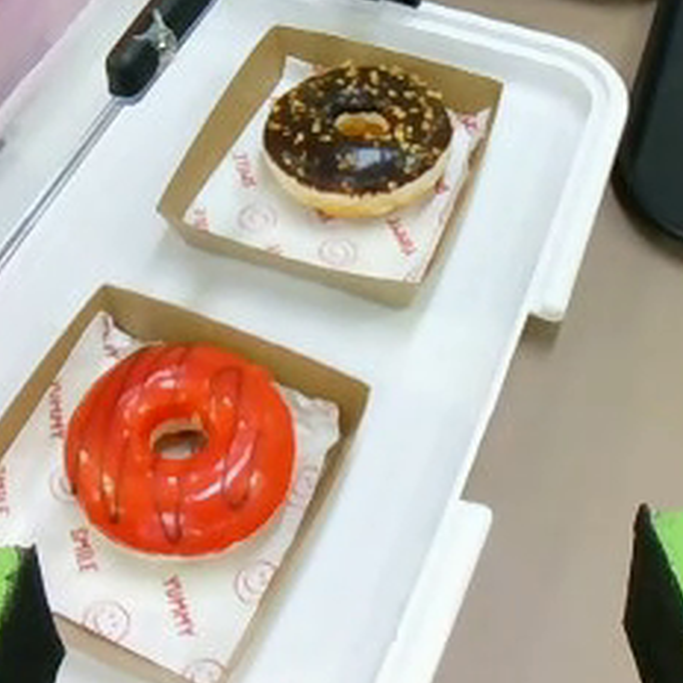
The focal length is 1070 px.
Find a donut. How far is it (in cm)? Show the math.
Pixel: (181, 440)
Edge pixels: (66, 450), (292, 450)
Size in pixels = 292 - 66 = 226 px
Actual size ≈ 9.0 cm
Depth = focal length × actual size / size in pixels = 1070 × 9.0 / 226 = 42.6 cm
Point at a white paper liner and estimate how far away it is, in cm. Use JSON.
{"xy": [181, 613], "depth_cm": 40.3}
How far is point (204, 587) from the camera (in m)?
0.410
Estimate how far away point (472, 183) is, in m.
0.517
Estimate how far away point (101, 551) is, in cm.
41.9
